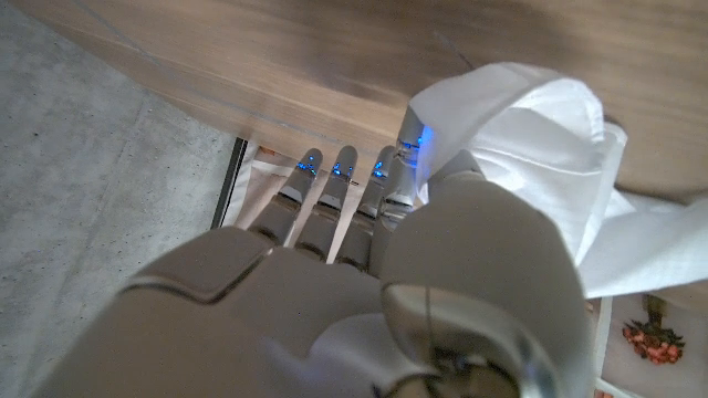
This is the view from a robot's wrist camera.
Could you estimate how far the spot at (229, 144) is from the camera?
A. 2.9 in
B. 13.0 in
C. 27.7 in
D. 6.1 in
C
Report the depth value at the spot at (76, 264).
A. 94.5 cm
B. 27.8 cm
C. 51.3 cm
C
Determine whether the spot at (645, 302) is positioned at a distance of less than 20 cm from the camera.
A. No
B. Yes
A
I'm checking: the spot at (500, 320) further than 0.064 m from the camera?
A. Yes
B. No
B
